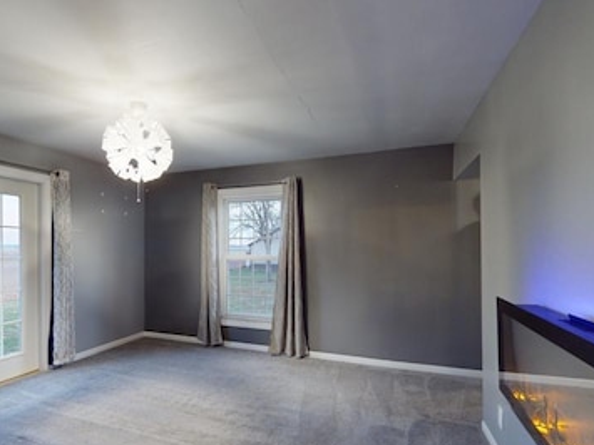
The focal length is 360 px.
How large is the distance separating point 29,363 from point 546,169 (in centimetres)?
439

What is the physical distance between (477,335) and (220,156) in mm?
3303

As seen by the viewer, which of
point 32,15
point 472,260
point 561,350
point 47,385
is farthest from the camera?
point 472,260

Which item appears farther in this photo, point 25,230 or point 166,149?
point 25,230

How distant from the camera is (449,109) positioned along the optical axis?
3.01 metres

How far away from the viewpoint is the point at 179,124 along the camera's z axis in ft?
9.90

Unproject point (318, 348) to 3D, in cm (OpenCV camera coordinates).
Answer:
(21, 152, 422)

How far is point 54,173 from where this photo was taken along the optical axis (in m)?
3.49

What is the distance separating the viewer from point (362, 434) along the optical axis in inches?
97.9

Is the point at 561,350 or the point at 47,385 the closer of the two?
the point at 561,350

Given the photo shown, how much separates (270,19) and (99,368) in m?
3.61

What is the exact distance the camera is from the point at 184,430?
2.36 metres

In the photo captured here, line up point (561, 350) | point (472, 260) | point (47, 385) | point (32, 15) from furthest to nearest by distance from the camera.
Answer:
point (472, 260) > point (47, 385) > point (32, 15) > point (561, 350)

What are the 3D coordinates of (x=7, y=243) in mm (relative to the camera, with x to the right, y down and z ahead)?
(-2833, 207, 3111)

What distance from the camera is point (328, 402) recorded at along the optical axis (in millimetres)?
2983

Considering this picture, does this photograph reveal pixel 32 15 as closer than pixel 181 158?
Yes

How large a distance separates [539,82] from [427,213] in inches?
92.8

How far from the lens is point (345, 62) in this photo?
86.3 inches

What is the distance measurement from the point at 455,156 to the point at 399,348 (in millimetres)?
2068

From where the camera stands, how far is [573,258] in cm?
143

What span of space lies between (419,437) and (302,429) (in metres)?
0.79

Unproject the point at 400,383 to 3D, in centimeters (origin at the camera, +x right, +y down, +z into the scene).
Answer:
(94, 156, 346)

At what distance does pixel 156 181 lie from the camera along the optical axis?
15.8ft
